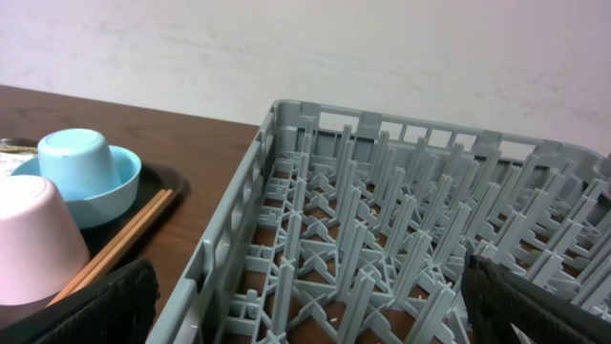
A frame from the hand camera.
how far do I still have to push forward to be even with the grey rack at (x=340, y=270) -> I'd say 14.8 centimeters.
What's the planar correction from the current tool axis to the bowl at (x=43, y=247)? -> The sideways and vertical offset from the gripper's axis to the bowl at (x=43, y=247) is 20.0 centimeters to the left and 8.1 centimeters down.
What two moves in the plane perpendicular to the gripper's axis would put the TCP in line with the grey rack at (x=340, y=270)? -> Move 3.4 centimeters to the right and 13.0 centimeters down.
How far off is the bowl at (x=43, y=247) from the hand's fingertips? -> I'd put it at 24.5 centimeters.
